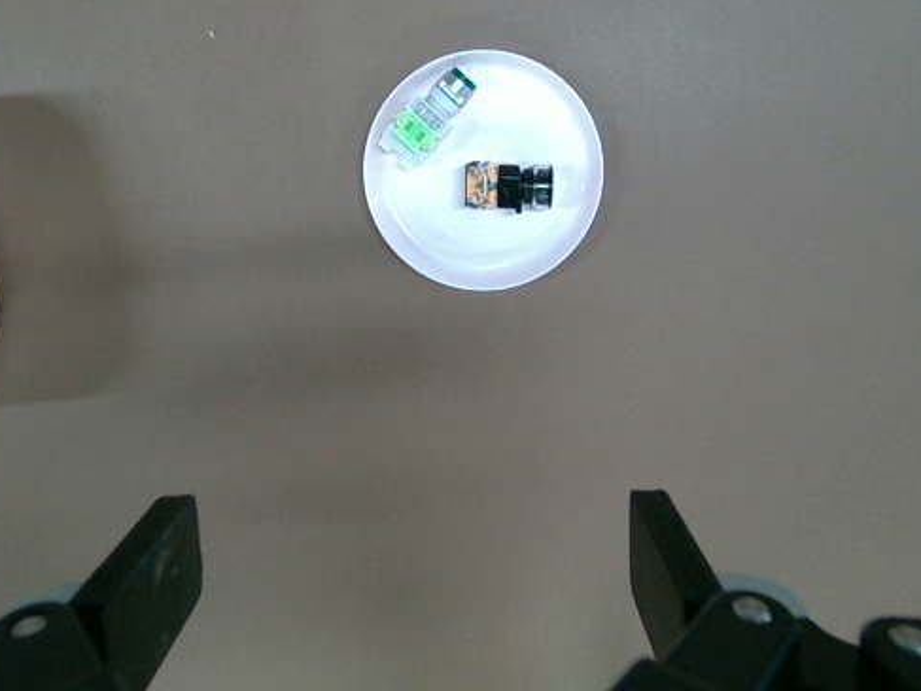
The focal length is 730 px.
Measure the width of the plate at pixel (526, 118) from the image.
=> I'd put it at 18.4 centimeters.
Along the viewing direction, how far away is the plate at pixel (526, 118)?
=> Approximately 57.0 centimeters.
